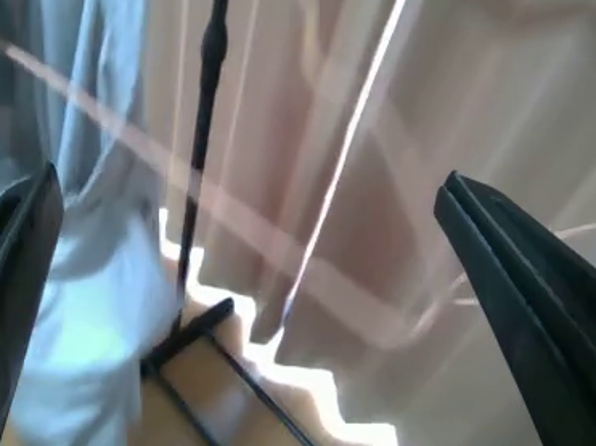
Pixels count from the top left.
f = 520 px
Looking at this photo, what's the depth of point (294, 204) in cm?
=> 99.3cm
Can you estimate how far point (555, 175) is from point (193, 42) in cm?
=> 61.6cm
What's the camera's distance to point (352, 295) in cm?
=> 104.4cm
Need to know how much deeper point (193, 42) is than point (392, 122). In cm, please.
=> 15.7cm
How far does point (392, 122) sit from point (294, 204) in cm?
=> 28.2cm
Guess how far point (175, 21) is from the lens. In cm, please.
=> 93.7cm
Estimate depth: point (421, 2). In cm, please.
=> 65.6cm
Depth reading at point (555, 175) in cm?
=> 68.0cm
